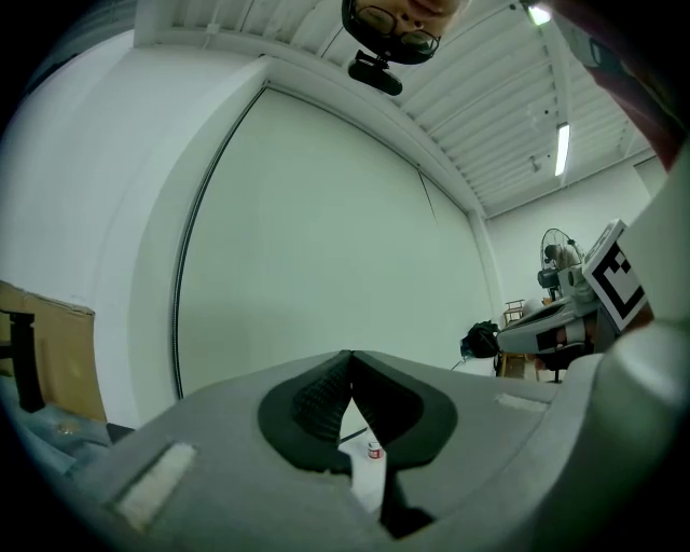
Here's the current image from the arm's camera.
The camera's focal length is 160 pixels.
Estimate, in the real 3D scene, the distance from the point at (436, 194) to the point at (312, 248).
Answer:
About 2.04 metres
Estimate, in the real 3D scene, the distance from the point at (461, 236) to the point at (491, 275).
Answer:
About 1.15 metres
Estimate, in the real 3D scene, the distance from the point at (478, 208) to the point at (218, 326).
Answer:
About 4.34 metres
